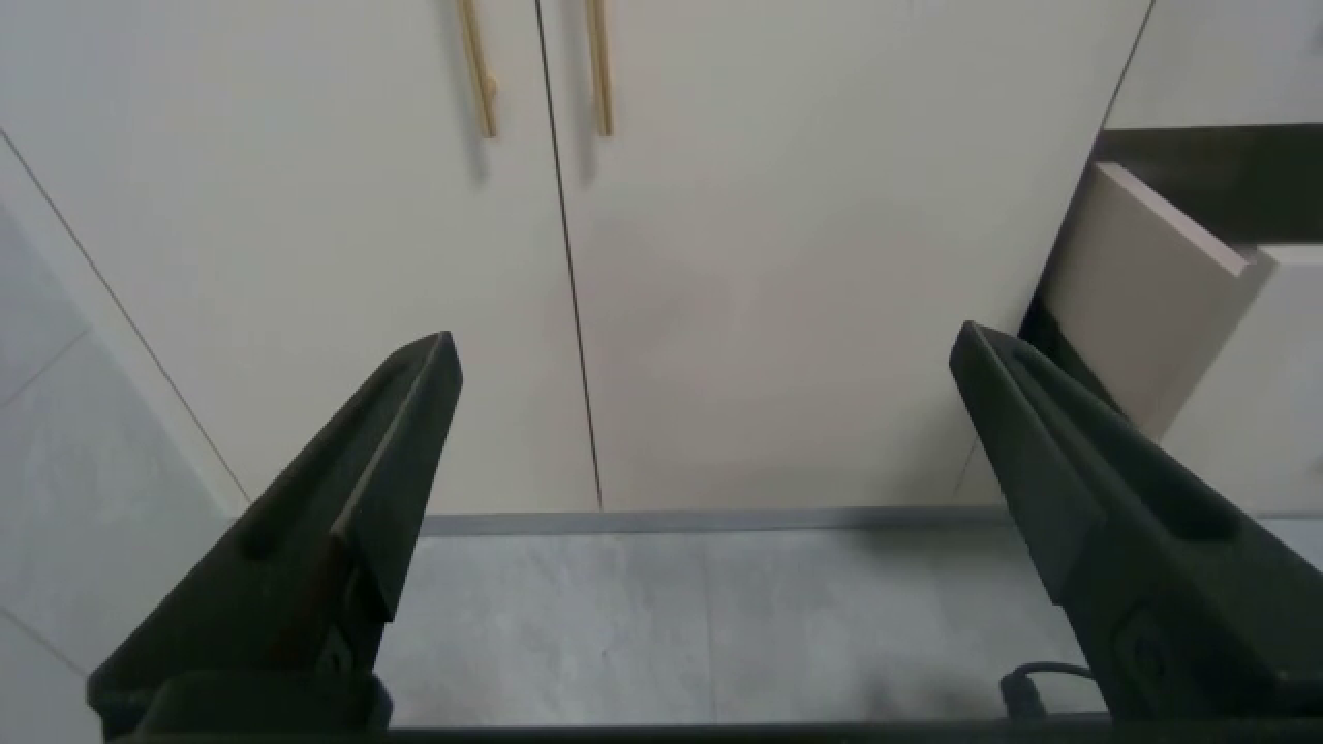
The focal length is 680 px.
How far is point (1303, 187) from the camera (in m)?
0.526
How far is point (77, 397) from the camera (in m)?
0.563
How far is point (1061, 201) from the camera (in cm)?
52.7
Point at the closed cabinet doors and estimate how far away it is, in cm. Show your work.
Position in the image: (542, 228)
Edges: (85, 256), (567, 256)
Apparent span = 567 - 85 = 482 px
Real span ~ 39.0 cm
Distance from the camera = focal length * real span / apparent span = 680 * 39.0 / 482 = 55.0 cm
